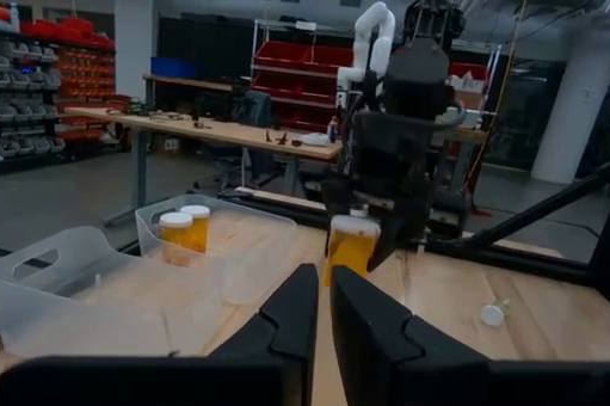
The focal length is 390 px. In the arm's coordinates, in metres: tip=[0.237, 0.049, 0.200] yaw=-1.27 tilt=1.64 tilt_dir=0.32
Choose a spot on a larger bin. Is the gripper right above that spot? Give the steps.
Larger bin: pixel (108, 318)
Where the gripper would land: below the picture
Gap right in the picture ≈ -0.148 m
Gap up in the picture ≈ 0.185 m
Picture right, in the arm's axes = (cos(yaw), sin(yaw)) = (cos(-1.27), sin(-1.27)) = (0.296, -0.955)
Picture up, in the arm's axes = (-sin(yaw), cos(yaw)) = (0.955, 0.296)
Move = gap right × picture right + gap up × picture up = -0.148 × (0.296, -0.955) + 0.185 × (0.955, 0.296) = (0.133, 0.196) m
Target = tip + move = (0.237, 0.049) + (0.133, 0.196) = (0.370, 0.245) m
Distance to move = √(0.133² + 0.196²) = 0.237 m
Lined up (within 0.02 m)? 0.237 ≥ 0.02, so no
